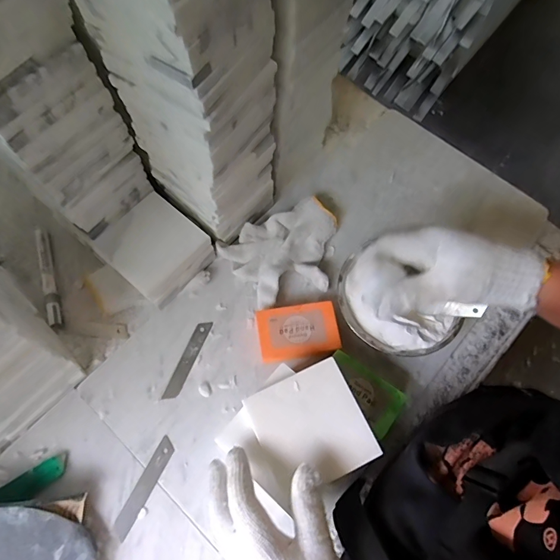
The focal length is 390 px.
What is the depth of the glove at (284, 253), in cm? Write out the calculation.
Opposite edges: (233, 270), (337, 226)
Real size: about 14.7 cm
Apparent size = sqrt((337 - 233)^2 + (270 - 226)^2) = 113 px
Distance = focal length * real size / apparent size = 390 * 14.7 / 113 = 50.7 cm
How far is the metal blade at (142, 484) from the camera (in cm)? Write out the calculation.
Opposite edges: (170, 441), (116, 536)
Real size: about 11.8 cm
Apparent size = sqrt((170 - 116)^2 + (536 - 441)^2) = 109 px
Distance = focal length * real size / apparent size = 390 * 11.8 / 109 = 42.2 cm
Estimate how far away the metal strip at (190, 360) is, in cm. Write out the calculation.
Opposite edges: (206, 322), (168, 399)
Real size: about 10.3 cm
Apparent size = sqrt((206 - 168)^2 + (399 - 322)^2) = 86 px
Distance = focal length * real size / apparent size = 390 * 10.3 / 86 = 46.7 cm
